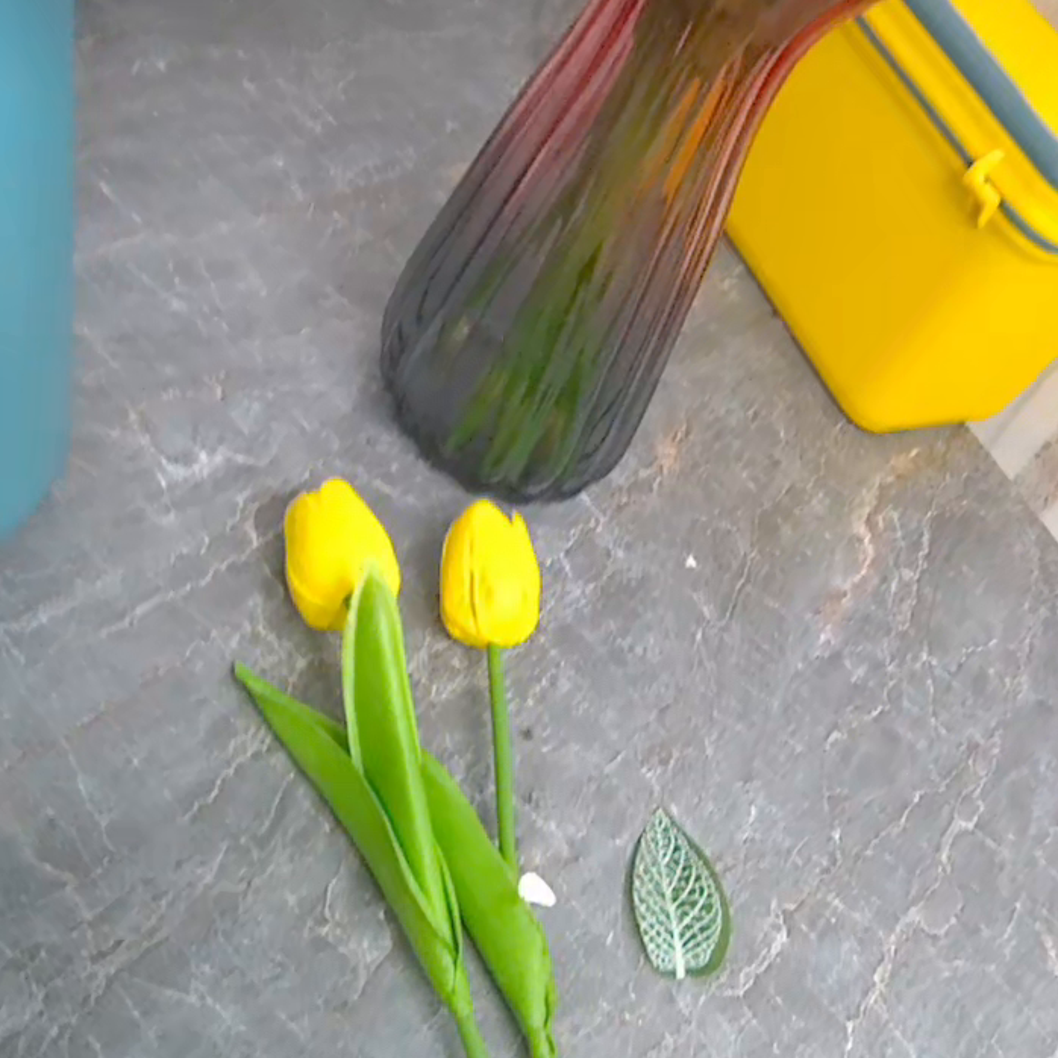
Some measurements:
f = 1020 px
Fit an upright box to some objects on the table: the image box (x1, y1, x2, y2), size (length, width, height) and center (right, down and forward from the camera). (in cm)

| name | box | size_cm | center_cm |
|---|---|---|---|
| green leaf | [343, 574, 455, 932] | [8.5, 1.4, 4.2] | [-4.0, 6.5, 28.2] |
| green leaf | [235, 665, 467, 1008] | [10.2, 1.1, 1.9] | [-4.8, 8.0, 28.1] |
| yellow artificial flower | [440, 500, 541, 649] | [3.8, 2.8, 3.4] | [-1.6, 2.2, 34.1] |

